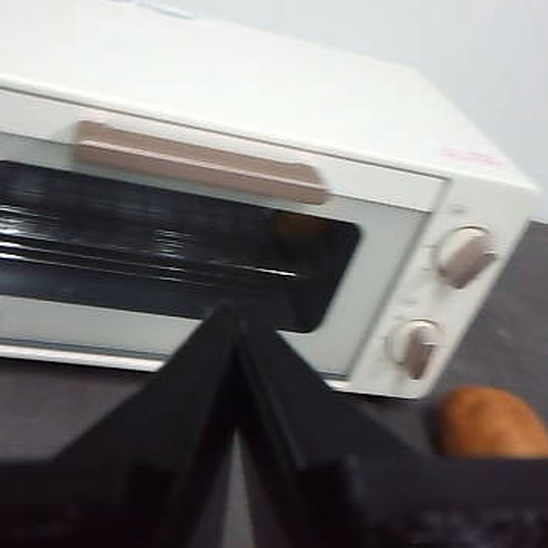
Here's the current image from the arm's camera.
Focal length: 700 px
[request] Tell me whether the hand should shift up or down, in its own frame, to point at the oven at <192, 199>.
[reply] down
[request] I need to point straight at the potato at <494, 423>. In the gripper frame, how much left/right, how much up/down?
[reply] right: 16.8 cm, then down: 23.6 cm
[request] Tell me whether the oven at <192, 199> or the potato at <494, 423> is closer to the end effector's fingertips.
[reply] oven
